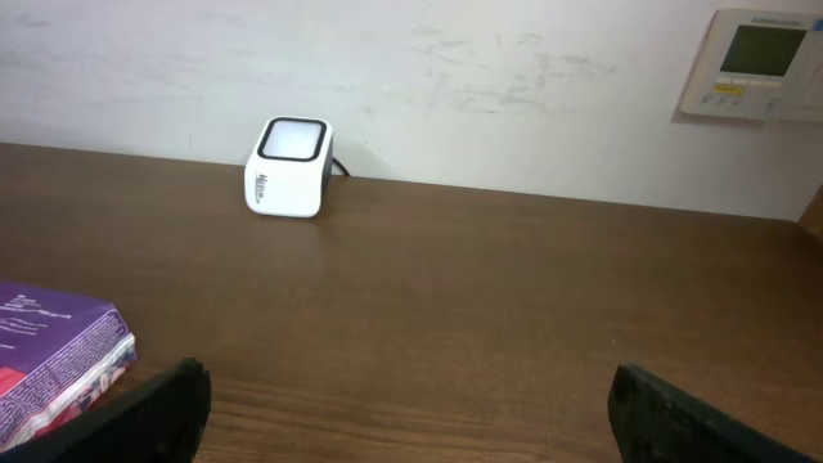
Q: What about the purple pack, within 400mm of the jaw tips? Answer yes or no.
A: Yes.
